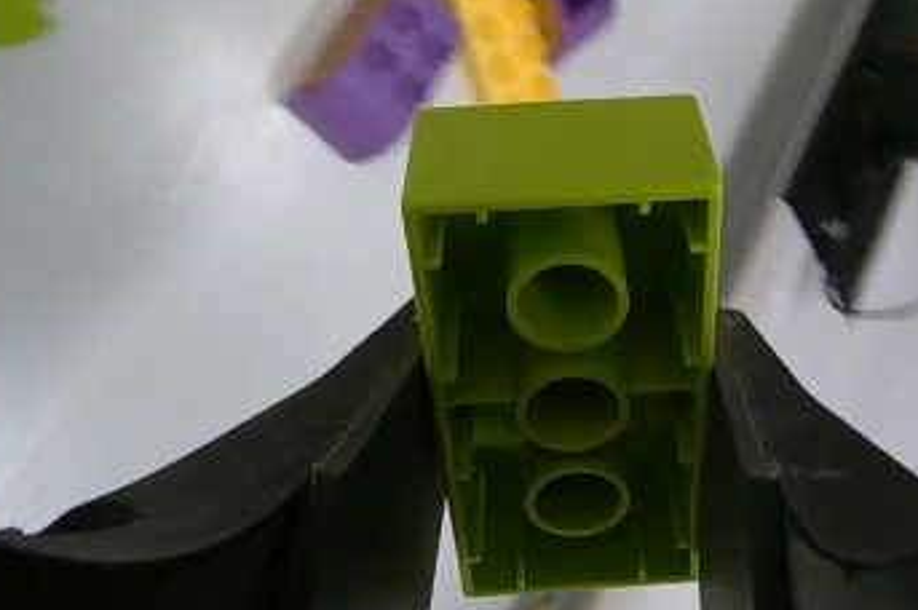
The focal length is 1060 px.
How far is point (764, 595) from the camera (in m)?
0.072
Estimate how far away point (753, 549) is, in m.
0.076
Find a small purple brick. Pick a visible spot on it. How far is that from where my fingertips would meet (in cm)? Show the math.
Where the fingertips would meet: pixel (562, 333), depth: about 14.9 cm
Small purple brick: pixel (370, 78), depth: about 31.6 cm
Ahead = object depth - fingertip depth = 31.6 - 14.9 = 16.7 cm
Right of the fingertips: about -6.4 cm
Down from the fingertips: about -5.8 cm
Straight-line distance = sqrt(ahead^2 + right^2 + down^2) = sqrt(16.7^2 + (-6.4)^2 + (-5.8)^2) = 18.8 cm
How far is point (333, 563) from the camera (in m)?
0.088
